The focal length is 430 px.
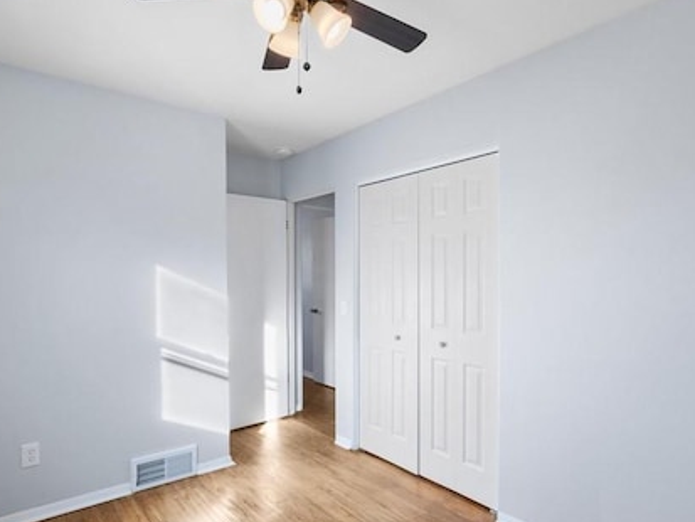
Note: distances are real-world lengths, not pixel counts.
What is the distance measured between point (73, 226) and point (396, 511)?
8.24 ft

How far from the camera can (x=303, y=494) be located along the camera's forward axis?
265 cm

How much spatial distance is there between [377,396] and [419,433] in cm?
45

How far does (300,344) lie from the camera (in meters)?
4.27

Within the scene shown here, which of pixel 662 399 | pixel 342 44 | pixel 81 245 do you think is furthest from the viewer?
pixel 81 245

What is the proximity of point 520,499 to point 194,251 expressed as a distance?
2.51 meters

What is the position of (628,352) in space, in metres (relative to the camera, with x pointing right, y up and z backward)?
(1.25, -0.41, -1.90)

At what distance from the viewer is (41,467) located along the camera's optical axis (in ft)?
7.91

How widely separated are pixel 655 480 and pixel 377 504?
56.9 inches

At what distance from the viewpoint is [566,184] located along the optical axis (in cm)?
213

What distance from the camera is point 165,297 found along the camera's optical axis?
2.88m

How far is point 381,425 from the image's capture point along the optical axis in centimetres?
319

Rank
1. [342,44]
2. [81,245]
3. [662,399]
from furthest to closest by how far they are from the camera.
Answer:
[81,245], [342,44], [662,399]

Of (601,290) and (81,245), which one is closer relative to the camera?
(601,290)

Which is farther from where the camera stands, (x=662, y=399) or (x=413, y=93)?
(x=413, y=93)

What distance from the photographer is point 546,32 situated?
2.07 metres

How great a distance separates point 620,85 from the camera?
195cm

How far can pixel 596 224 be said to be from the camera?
6.61 feet

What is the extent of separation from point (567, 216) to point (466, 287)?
73 cm

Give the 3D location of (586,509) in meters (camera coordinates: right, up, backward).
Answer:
(1.14, -1.18, -2.01)

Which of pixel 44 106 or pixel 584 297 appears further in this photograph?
pixel 44 106

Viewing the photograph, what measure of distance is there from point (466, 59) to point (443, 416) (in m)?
2.12

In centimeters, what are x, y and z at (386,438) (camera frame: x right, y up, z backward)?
(29, -131, -314)
